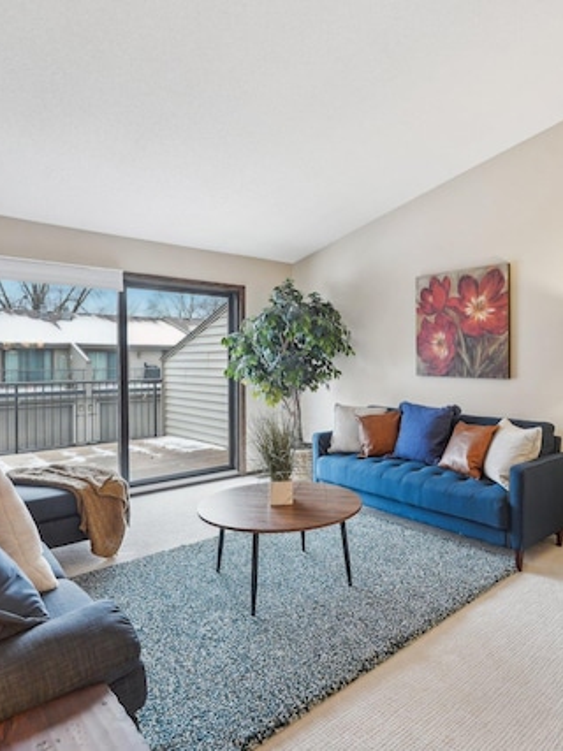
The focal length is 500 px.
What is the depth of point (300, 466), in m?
4.598
